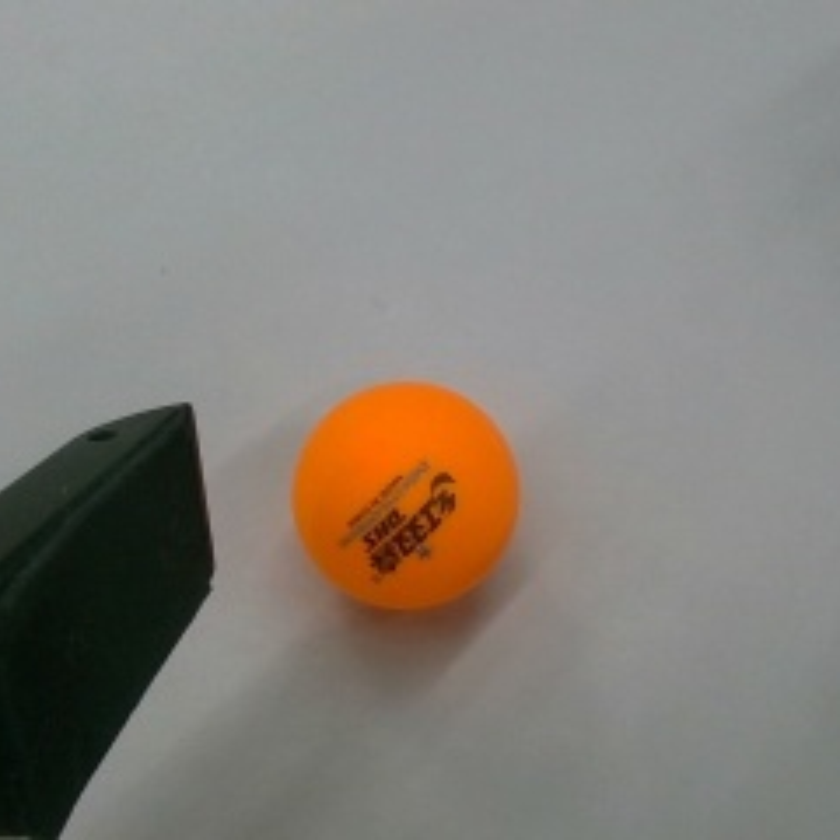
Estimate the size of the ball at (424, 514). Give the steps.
Real span: about 3.8 cm
Endpoints: (326, 415), (484, 574)
Apparent span = sqrt((484 - 326)^2 + (574 - 415)^2) = 224 px
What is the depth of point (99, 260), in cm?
17.3
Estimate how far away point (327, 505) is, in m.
0.120
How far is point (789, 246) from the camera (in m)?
0.226
